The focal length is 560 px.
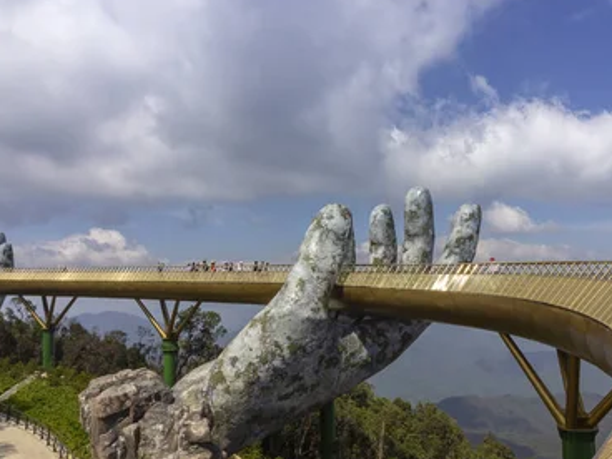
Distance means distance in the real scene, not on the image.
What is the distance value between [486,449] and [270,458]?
1864 centimetres

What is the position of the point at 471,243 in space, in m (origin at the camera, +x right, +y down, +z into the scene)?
(7.31, 0.65, 24.22)

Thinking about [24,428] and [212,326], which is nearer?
[24,428]

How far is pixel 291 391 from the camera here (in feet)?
72.2

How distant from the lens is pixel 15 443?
81.7 feet

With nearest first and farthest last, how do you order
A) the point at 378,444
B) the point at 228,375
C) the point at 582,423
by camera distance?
the point at 582,423 → the point at 228,375 → the point at 378,444

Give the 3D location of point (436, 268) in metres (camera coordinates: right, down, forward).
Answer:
(4.48, 1.35, 18.91)

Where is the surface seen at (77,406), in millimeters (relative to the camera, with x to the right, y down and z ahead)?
(-11628, 9107, 30311)

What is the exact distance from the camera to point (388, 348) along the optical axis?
23.7 metres

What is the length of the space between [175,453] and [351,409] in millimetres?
31044

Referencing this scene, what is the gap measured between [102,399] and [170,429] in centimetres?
321

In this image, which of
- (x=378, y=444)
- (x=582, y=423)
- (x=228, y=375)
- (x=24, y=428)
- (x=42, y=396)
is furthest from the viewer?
(x=378, y=444)

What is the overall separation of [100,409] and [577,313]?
59.4 feet

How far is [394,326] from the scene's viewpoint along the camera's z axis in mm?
23850

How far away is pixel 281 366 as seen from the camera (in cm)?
2155

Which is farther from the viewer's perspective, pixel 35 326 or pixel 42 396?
pixel 35 326

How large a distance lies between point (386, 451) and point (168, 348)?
19484 mm

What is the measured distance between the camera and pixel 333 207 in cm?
2352

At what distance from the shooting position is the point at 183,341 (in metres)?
53.6

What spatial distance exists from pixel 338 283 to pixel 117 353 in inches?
1534

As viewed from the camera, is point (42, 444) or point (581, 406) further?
point (42, 444)

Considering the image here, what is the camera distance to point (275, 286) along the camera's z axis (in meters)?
25.6

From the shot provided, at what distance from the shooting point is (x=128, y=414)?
883 inches
